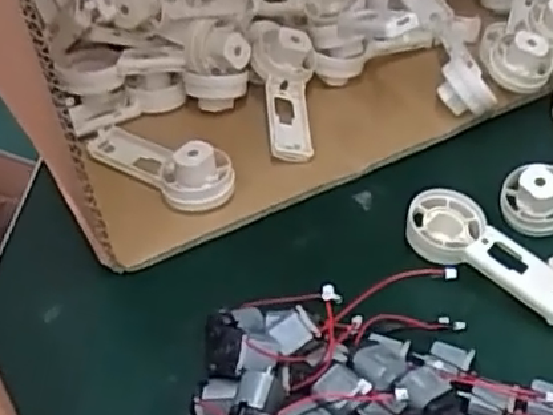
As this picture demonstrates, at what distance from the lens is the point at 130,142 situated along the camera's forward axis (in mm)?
480

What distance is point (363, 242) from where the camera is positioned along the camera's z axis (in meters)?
0.43

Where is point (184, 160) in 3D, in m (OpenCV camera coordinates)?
(-0.049, -0.025, 0.428)

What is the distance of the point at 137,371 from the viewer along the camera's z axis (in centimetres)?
37.3

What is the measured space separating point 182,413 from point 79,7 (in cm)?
23.6

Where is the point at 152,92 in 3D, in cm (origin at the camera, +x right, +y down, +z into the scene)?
(-7.6, -7.1, 49.8)

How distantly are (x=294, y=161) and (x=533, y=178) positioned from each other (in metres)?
0.14

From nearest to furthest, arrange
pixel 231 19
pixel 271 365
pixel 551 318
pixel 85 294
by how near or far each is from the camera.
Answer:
pixel 271 365, pixel 551 318, pixel 85 294, pixel 231 19

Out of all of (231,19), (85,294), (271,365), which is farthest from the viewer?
(231,19)

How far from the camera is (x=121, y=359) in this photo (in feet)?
1.24

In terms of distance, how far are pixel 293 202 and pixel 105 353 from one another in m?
0.13

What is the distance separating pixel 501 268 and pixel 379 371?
104mm

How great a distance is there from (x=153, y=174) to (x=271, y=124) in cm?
7.5

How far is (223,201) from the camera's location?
43.8cm

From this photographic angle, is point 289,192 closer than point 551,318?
No

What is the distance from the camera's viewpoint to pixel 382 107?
1.672 feet

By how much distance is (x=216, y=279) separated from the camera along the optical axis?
0.41 m

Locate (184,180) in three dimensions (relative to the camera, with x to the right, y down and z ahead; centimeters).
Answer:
(-4.9, -1.5, 42.9)

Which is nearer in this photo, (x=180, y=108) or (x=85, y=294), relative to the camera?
(x=85, y=294)

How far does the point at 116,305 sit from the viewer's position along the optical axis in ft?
1.33

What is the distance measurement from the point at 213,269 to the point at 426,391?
144mm

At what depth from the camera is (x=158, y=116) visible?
501 millimetres

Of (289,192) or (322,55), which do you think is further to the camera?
(322,55)
